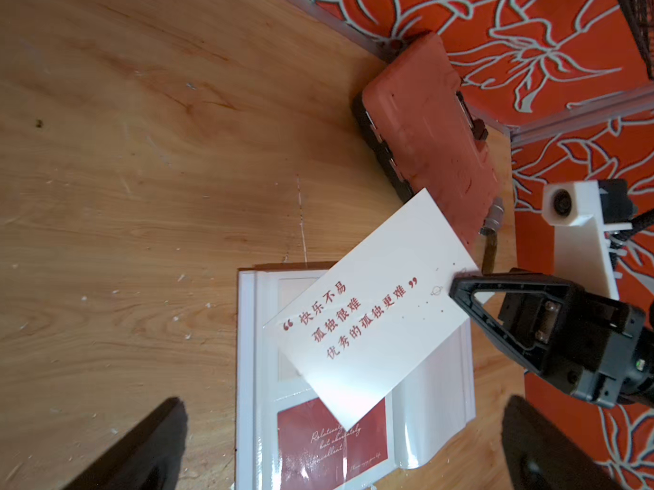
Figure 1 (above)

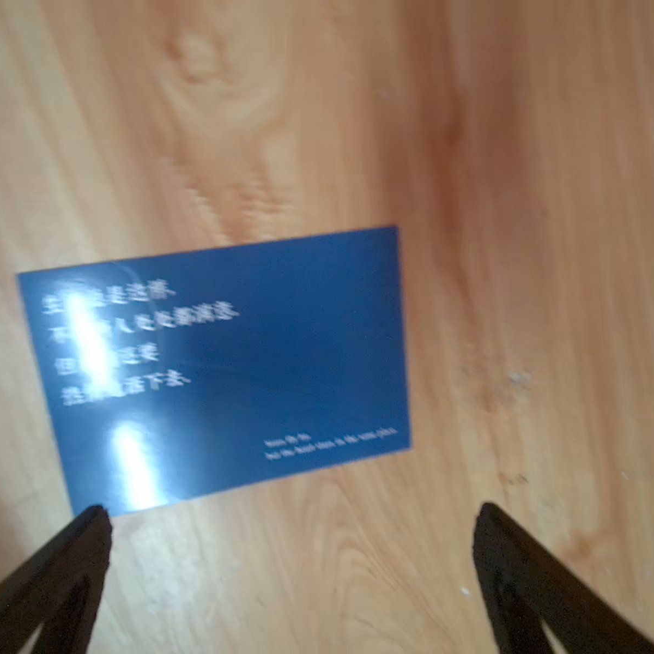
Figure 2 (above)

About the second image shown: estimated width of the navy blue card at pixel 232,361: 91mm
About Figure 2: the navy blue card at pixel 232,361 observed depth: 144mm
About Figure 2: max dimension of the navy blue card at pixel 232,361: 141mm
